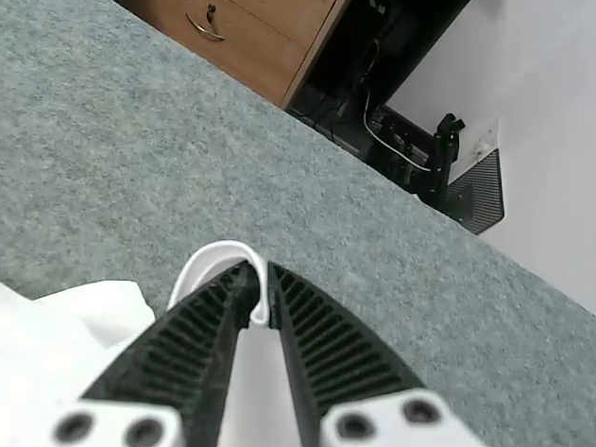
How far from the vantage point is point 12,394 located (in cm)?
17.9

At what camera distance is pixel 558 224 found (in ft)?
2.728

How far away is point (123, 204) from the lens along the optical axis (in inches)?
9.78

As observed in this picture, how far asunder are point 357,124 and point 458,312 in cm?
122.0

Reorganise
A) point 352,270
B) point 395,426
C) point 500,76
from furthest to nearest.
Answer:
point 500,76 > point 352,270 > point 395,426

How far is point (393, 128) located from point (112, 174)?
1354 mm

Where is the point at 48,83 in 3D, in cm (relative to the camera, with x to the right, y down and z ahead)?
(-16.0, -9.0, 27.2)

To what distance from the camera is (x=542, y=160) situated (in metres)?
0.985

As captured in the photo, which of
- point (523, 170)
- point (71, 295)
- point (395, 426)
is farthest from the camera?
point (523, 170)

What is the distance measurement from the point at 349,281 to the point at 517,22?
1.198m

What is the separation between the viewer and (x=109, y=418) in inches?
2.92

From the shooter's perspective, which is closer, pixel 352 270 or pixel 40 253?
pixel 40 253

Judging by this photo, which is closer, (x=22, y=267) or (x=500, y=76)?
(x=22, y=267)

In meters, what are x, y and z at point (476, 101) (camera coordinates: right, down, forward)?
(0.561, -0.383, 1.358)

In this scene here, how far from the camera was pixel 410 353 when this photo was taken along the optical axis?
0.270m

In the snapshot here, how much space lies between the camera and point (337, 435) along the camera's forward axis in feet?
0.247

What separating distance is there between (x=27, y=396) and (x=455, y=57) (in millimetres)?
1389

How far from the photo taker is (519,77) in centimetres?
125.8

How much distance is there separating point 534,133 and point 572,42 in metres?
0.275

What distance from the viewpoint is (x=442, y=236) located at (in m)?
0.338

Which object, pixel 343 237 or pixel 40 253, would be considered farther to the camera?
pixel 343 237

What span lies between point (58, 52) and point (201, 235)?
0.542 feet

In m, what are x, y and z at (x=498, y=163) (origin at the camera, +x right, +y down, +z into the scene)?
(0.529, -0.160, 1.144)
